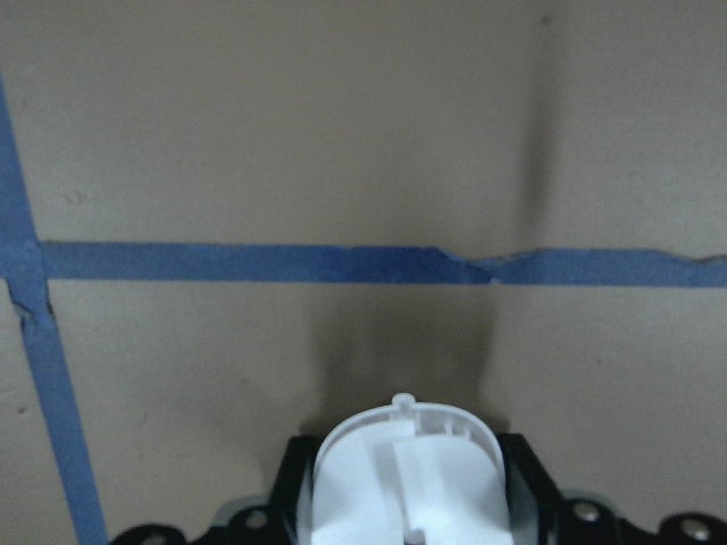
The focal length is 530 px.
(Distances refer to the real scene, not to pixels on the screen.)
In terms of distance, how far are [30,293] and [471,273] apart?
0.112m

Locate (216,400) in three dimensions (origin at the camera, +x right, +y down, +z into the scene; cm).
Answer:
(-4.1, 3.5, 14.6)

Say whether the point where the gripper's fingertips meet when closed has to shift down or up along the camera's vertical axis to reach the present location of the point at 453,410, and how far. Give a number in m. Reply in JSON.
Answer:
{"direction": "up", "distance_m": 0.022}

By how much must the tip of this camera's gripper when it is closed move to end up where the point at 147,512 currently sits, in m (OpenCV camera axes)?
(-0.079, 0.016, 0.002)

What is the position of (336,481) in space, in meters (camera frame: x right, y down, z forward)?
(-0.008, 0.055, 0.138)

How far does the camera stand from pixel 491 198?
125 millimetres

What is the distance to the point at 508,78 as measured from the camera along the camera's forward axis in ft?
0.376

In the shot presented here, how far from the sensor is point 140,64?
11.3cm

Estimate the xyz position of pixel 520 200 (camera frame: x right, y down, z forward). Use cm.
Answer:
(3.7, -1.7, 12.5)

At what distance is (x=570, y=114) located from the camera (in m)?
0.117

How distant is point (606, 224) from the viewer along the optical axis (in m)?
0.127

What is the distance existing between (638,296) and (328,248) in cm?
8.0

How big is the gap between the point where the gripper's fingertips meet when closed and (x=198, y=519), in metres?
0.067

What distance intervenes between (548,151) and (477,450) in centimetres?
7.6

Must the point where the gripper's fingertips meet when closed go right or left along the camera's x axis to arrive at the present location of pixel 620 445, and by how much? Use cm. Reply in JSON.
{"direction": "right", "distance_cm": 6.2}

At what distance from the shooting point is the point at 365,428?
0.138 metres

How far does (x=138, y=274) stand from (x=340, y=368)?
0.057m

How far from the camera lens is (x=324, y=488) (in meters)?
0.138

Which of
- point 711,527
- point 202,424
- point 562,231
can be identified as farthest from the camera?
point 202,424

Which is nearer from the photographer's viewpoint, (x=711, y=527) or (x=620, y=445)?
(x=711, y=527)

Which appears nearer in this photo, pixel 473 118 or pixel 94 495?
pixel 473 118

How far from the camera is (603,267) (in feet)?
0.432

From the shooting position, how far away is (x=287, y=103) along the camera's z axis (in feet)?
0.381

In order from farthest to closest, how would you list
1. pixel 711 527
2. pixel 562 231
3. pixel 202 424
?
1. pixel 202 424
2. pixel 562 231
3. pixel 711 527

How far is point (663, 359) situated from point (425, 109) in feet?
0.305

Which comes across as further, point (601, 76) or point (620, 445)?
point (620, 445)

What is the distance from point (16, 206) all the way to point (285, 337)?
0.234 feet
